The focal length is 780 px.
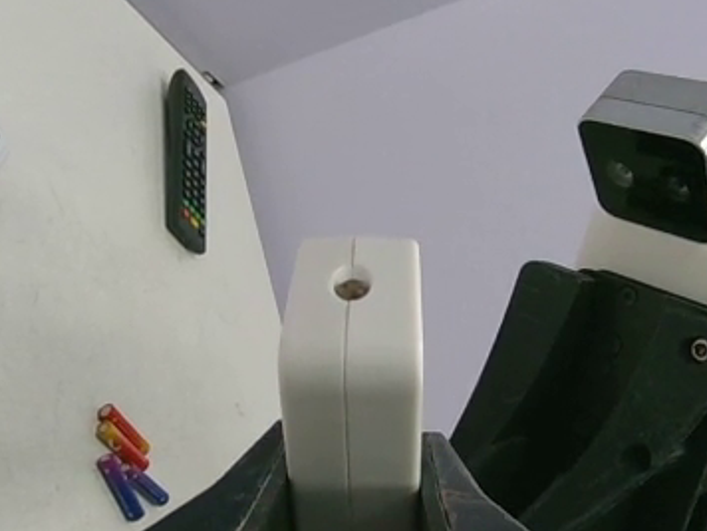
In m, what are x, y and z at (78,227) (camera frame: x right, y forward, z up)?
(-0.178, 0.520, 0.023)

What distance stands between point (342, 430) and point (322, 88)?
2.923ft

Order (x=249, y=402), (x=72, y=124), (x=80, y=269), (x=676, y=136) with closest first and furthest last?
(x=676, y=136) < (x=80, y=269) < (x=72, y=124) < (x=249, y=402)

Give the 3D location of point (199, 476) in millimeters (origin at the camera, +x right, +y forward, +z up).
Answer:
(-113, 564, -154)

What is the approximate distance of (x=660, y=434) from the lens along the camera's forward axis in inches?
7.83

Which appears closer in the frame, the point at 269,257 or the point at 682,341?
the point at 682,341

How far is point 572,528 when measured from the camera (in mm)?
195

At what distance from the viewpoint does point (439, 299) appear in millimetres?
871

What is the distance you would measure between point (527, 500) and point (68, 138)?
17.02 inches

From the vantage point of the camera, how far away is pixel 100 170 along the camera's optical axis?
1.904ft

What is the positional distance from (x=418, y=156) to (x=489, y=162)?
83mm

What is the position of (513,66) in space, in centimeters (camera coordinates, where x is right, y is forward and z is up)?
(18.3, 91.0, 22.4)

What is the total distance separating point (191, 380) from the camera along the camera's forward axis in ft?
1.99

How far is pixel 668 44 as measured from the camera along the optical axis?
0.87m

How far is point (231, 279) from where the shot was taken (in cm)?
77.1

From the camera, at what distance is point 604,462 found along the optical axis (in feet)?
0.66

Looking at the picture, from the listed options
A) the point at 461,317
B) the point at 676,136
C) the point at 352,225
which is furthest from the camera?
the point at 352,225

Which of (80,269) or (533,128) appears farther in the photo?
(533,128)

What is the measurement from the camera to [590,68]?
0.89m

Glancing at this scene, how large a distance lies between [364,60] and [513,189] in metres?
0.24

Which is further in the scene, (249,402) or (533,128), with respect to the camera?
(533,128)

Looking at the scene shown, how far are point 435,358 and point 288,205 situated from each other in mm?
255

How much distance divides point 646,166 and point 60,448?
0.34 meters
